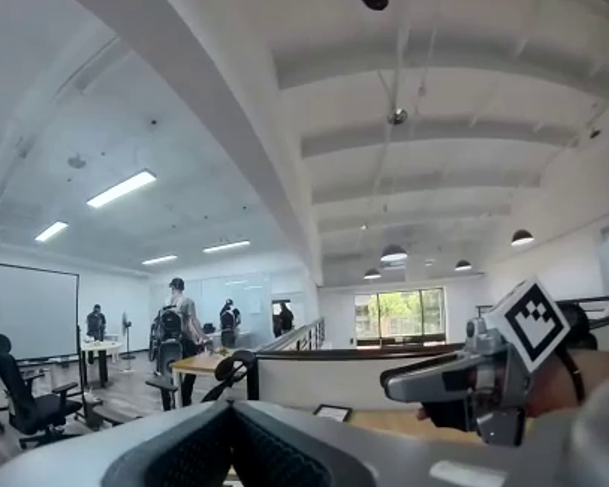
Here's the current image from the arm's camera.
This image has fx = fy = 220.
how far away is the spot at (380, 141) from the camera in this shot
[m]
Depth: 3.809 m.
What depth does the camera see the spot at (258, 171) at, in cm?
Roughly 156.4 cm.
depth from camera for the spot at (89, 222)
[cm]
Roughly 391.9 cm.
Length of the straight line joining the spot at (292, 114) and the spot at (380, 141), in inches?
About 59.6 in apart.
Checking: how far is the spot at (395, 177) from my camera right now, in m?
5.081 m, roughly.
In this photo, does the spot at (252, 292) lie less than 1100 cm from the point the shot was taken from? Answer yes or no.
Yes
